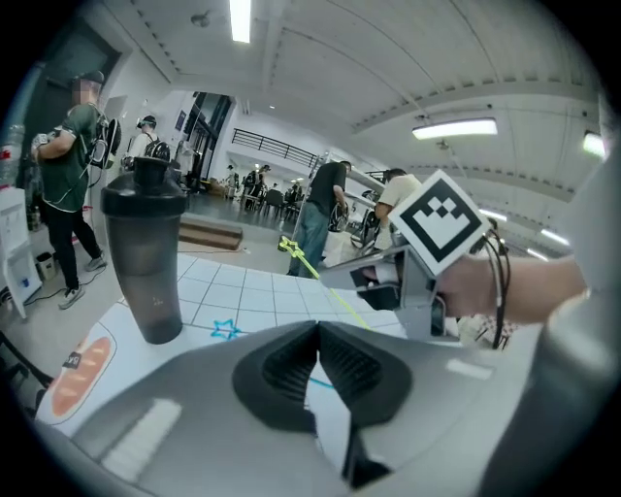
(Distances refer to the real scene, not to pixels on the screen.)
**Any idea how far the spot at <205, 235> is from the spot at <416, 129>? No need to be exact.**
It's about 3.5 m.

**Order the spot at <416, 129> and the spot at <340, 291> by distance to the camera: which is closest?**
The spot at <340, 291> is closest.

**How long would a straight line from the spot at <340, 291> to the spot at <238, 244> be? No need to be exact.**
About 2.3 m, straight-line.

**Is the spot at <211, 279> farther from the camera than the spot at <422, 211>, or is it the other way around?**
the spot at <211, 279>

